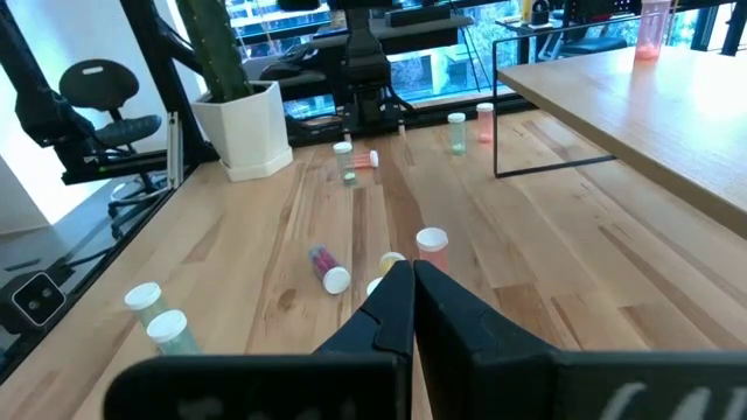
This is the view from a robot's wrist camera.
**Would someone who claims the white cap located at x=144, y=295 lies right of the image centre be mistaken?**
yes

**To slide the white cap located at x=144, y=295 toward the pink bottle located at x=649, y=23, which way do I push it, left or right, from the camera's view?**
right

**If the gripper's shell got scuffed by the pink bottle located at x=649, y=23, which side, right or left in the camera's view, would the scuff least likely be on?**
left

